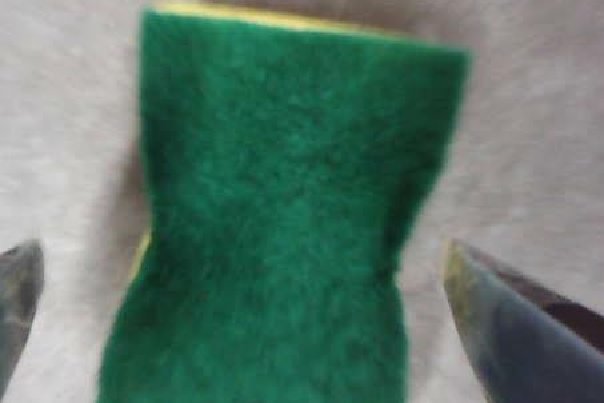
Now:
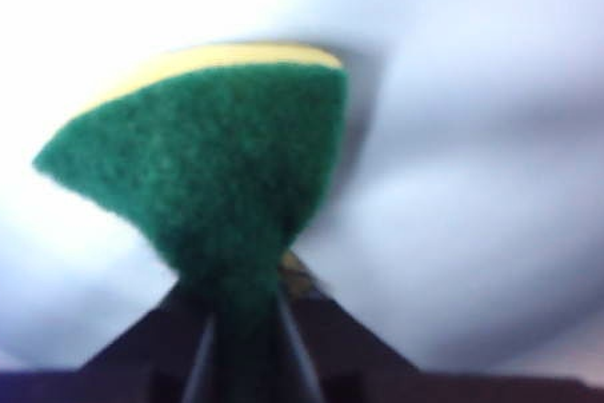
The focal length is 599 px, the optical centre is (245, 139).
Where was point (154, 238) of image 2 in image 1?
moved
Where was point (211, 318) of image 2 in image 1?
moved
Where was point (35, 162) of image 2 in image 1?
moved
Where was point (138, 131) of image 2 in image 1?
moved
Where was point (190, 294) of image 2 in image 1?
moved
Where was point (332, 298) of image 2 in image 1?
on the gripper
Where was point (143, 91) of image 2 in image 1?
moved
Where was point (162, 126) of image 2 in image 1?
moved
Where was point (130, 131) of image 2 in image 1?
moved
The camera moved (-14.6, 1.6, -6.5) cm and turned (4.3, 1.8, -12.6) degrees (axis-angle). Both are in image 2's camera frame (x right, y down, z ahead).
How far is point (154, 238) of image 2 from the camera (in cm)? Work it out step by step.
Same point in image 1: it moved, so can't triangulate
Estimated depth: about 11.6 cm
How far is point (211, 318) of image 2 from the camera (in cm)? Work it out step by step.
Same point in image 1: it moved, so can't triangulate
Estimated depth: about 11.0 cm
